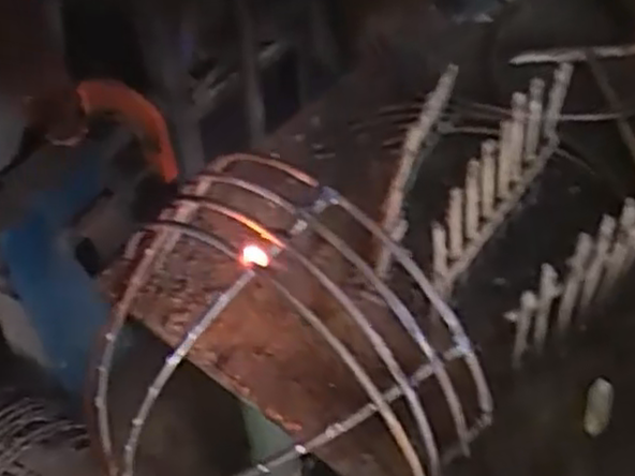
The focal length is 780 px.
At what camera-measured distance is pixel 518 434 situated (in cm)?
46.8

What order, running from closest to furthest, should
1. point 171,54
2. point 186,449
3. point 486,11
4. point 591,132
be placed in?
point 591,132, point 486,11, point 186,449, point 171,54

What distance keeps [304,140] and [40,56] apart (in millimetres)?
845

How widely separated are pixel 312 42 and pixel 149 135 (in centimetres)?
52.4

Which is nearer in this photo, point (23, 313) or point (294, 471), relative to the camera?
point (294, 471)

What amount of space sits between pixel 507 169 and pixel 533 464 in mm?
189

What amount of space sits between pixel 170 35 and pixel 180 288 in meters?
1.157

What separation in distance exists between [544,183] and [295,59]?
4.125ft

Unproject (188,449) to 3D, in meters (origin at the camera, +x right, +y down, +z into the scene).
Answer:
(-0.217, 0.357, 1.321)

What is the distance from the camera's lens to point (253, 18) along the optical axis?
1.578m

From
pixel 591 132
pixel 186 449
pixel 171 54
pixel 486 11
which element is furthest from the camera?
pixel 171 54

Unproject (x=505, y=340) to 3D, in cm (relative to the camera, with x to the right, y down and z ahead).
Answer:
(12.7, 6.9, 52.0)

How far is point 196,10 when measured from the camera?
1527 mm

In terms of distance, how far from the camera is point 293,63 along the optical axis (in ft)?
5.846

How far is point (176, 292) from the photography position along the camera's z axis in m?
0.537

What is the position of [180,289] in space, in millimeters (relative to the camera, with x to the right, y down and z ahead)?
(-93, 36, 537)

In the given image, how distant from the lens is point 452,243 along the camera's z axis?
0.491 m

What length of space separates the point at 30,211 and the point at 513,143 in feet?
3.314

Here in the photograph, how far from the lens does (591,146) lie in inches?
24.20

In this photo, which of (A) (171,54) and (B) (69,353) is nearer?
(B) (69,353)

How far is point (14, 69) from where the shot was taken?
135.3cm

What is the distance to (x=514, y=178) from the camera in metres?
0.527

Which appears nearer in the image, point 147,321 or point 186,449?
point 147,321
